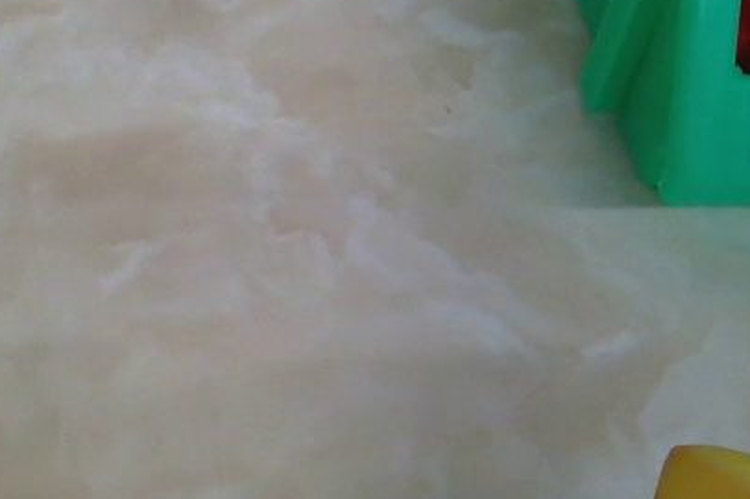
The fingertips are 6 centimeters off the table.
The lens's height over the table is 15 centimeters.
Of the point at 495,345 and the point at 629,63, the point at 629,63 is higher.
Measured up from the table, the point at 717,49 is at 5 centimeters.
